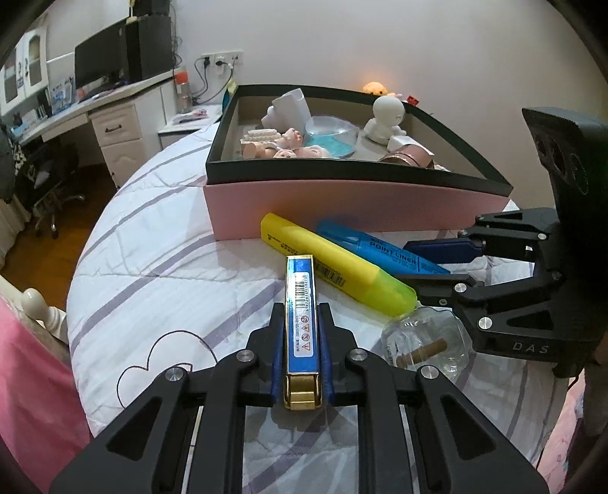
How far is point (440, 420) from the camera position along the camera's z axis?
0.042 m

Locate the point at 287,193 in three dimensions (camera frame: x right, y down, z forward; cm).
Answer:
(-0.6, -3.3, 13.3)

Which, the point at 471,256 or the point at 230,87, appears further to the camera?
the point at 230,87

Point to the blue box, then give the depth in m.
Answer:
(302,323), 0.101 m

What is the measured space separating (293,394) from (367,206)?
0.120 m

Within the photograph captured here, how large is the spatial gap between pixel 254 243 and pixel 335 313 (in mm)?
69

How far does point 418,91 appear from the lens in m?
1.037

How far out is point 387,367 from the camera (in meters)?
0.068

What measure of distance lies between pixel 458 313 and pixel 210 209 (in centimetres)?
14.9

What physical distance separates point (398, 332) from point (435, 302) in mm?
29

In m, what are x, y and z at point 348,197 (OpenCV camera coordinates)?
(0.031, -0.033, 0.141)

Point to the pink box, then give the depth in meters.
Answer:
(342, 198), 0.141 meters

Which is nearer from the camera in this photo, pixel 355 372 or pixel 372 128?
pixel 355 372

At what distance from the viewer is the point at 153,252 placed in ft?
0.446

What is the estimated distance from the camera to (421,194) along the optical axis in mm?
146

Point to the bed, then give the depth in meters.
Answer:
(152, 247), 0.138 meters

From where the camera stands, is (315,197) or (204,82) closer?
(315,197)

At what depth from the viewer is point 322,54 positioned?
93.5cm

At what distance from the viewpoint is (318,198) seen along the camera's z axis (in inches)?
5.47

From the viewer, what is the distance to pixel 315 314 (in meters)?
0.104

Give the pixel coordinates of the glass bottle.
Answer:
(426,346)
